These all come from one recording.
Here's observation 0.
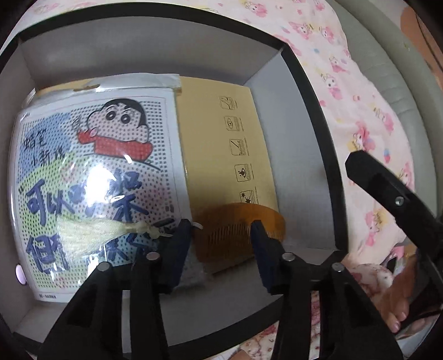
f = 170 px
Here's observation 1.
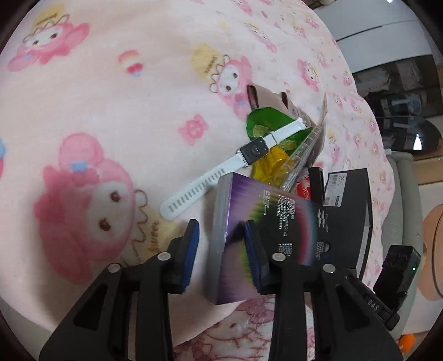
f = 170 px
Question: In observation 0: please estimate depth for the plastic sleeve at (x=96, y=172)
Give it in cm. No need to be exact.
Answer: 10 cm

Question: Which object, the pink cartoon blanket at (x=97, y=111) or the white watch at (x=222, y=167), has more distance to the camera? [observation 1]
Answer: the white watch

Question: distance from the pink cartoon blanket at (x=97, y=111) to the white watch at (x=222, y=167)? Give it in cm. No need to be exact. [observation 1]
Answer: 11 cm

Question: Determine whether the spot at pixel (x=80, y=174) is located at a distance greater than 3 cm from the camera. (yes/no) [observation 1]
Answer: yes

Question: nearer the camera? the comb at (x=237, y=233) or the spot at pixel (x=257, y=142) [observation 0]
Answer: the comb at (x=237, y=233)

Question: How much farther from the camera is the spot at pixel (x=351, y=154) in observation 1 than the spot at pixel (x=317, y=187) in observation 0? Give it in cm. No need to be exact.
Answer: 41 cm

